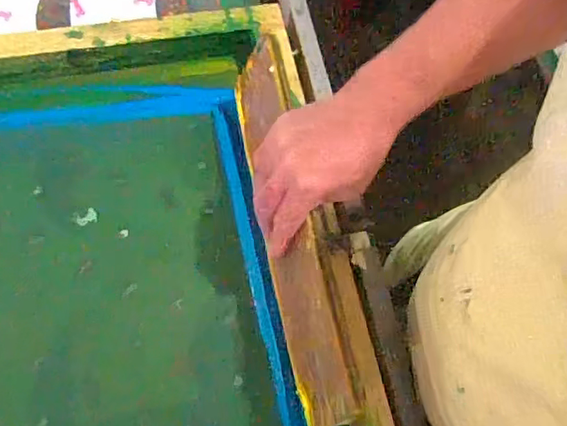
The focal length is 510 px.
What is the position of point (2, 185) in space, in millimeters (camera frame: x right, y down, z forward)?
(-316, -30, 581)

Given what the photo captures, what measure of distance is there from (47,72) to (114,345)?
1.108 ft

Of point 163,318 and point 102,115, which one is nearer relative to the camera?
point 163,318

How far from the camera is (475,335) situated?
370 millimetres

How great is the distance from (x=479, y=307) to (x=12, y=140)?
1.760ft

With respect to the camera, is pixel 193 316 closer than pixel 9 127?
Yes

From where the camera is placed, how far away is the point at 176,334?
20.40 inches

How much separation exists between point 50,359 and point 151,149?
25.3 cm

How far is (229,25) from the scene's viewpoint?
2.123ft

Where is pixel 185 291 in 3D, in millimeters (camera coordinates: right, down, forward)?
(-102, 82, 532)

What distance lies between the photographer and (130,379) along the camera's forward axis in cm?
50.1

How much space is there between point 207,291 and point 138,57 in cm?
30.9

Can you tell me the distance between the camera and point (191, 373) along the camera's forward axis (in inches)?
19.85

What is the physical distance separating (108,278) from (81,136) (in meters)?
0.18

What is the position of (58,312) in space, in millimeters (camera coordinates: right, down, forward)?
(-226, 100, 516)

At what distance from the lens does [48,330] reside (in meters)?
0.51

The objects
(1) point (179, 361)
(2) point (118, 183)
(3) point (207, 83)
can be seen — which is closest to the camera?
(1) point (179, 361)

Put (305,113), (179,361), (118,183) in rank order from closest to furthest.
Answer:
(305,113), (179,361), (118,183)

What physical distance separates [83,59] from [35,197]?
0.18m

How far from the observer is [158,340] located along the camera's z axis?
0.52m

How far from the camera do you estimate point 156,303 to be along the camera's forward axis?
0.53m

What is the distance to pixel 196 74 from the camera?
0.66 metres
